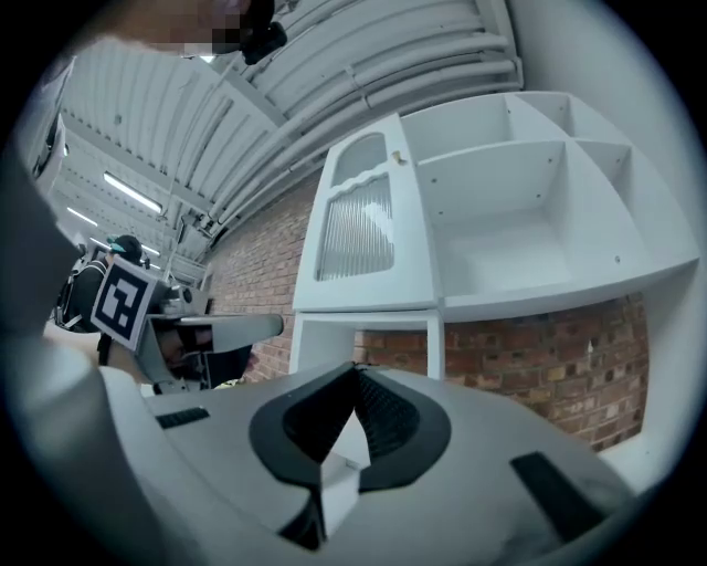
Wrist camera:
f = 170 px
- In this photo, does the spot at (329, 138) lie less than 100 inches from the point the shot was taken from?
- yes
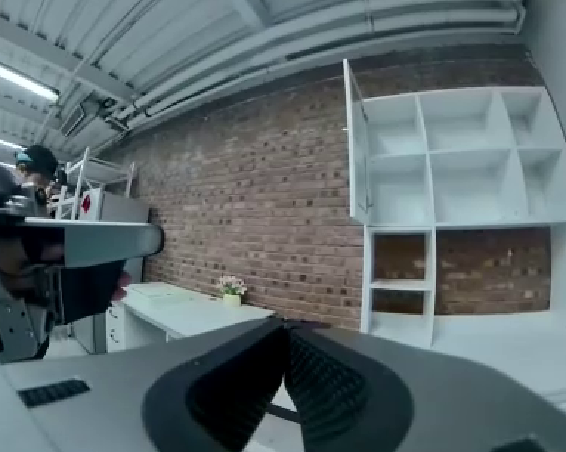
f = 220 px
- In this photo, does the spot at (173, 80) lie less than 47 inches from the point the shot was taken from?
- no
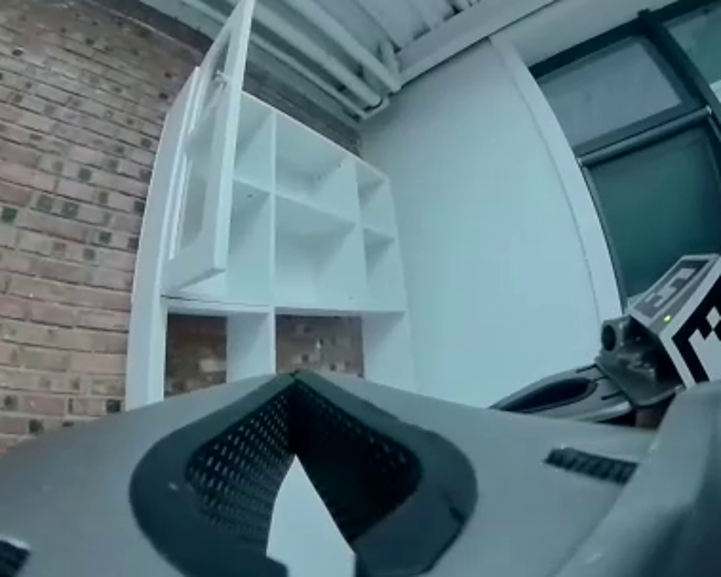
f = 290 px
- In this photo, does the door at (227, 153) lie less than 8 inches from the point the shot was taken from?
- no
